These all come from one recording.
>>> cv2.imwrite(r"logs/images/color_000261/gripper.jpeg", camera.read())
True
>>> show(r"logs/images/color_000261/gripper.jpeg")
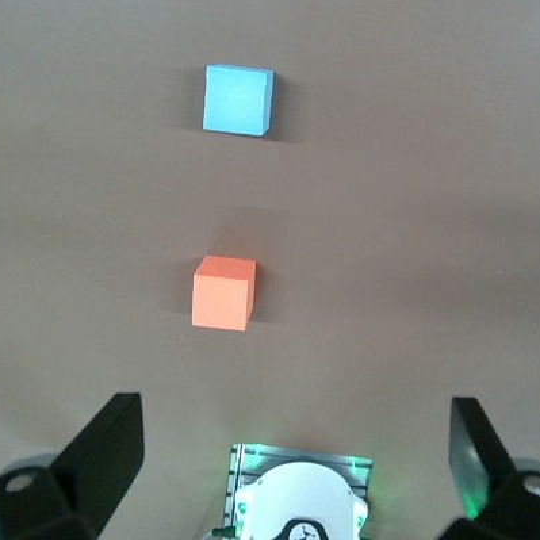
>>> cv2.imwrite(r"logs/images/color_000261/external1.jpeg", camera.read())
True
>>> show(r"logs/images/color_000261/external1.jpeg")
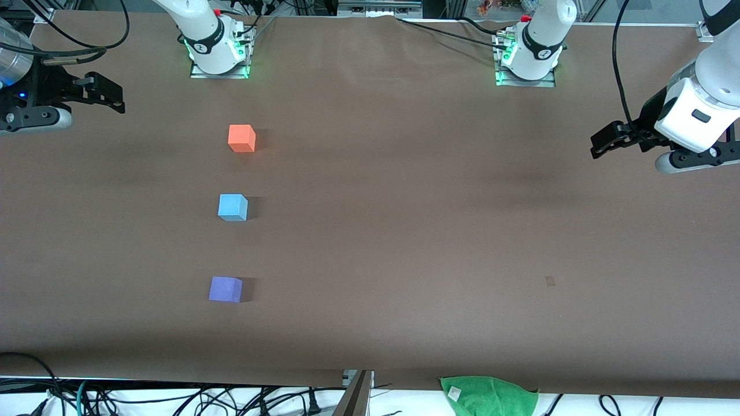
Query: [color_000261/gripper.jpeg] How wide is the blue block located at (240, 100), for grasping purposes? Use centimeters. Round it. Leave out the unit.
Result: 7
